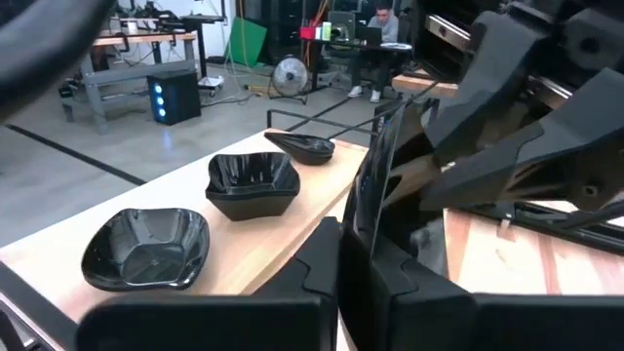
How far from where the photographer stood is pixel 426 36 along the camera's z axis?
201 mm

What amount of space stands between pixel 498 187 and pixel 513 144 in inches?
0.74

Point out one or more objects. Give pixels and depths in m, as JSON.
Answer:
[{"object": "seated person", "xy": [382, 28], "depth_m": 3.673}]

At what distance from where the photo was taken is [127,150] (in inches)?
115.42

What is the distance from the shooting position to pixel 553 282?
1.502 ft

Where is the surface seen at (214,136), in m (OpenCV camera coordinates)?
(-1.034, -0.438, 3.288)

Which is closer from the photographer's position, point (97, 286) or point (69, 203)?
point (97, 286)

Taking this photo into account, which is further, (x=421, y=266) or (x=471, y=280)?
(x=471, y=280)

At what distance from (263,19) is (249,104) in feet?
5.329

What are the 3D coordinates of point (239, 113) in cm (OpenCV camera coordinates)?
(-94.5, -82.7, 398.9)

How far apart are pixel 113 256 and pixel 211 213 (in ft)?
0.321

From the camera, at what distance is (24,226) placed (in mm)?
1942

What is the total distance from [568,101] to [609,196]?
0.047 m

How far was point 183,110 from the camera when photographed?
3.689 metres

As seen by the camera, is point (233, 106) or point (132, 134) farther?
point (233, 106)

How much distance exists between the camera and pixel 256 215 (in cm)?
30.8

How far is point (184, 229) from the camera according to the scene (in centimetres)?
26.2

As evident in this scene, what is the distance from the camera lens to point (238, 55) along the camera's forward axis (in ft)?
17.542
